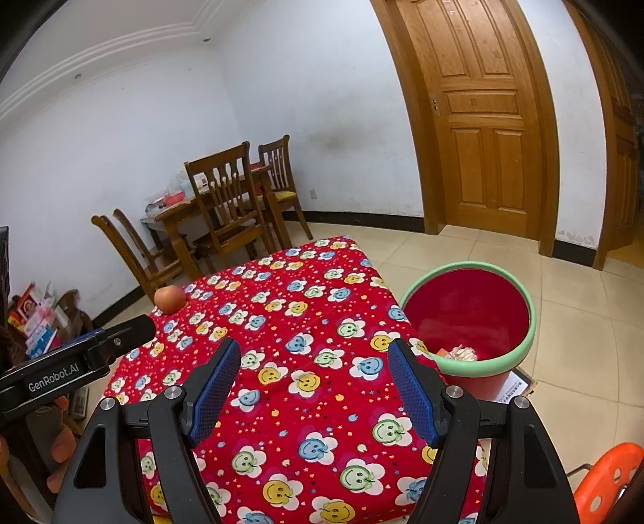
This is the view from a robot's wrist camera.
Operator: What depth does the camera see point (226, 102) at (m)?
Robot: 2.32 metres.
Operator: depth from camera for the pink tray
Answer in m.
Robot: I can't answer that: there isn't a pink tray in the photo.
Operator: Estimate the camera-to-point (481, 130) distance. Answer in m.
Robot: Maybe 1.16 metres.
